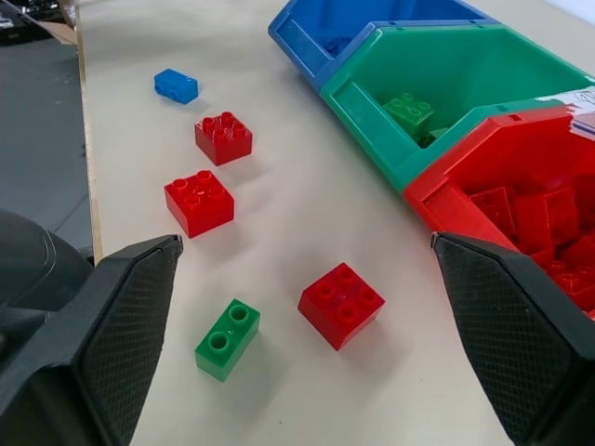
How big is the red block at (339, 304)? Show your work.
Physical size ≈ 3.4 cm
Endpoints: (315, 326), (364, 282)
Size in pixels = √((364 - 315)² + (326 - 282)²) = 66 px
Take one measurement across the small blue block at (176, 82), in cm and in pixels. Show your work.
Physical size ≈ 2.4 cm
Endpoints: (170, 99), (181, 73)
Size in pixels = √((181 - 170)² + (99 - 73)²) = 28 px
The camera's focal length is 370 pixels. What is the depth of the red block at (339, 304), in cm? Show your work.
Depth = focal length × physical size / size in pixels = 370 × 3.4 / 66 = 19.1 cm
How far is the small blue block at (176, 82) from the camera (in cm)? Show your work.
Depth = focal length × physical size / size in pixels = 370 × 2.4 / 28 = 31.7 cm
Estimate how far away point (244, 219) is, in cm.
24.6
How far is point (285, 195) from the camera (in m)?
0.265
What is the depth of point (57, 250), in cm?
43.3
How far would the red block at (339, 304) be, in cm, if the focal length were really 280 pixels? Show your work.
Depth = focal length × physical size / size in pixels = 280 × 3.4 / 66 = 14.4 cm
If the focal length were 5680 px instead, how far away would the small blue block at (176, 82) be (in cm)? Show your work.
Depth = focal length × physical size / size in pixels = 5680 × 2.4 / 28 = 486.9 cm
